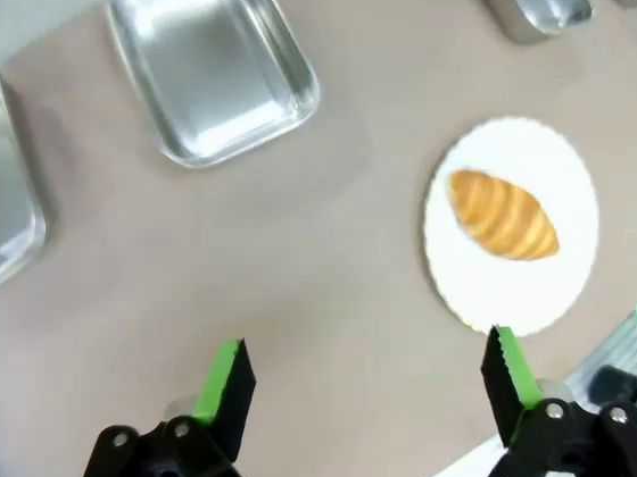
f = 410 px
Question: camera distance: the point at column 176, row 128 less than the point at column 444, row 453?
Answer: Yes.

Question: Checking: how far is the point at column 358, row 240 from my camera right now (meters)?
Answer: 0.362 meters.

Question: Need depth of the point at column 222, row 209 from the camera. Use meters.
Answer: 0.341 meters.

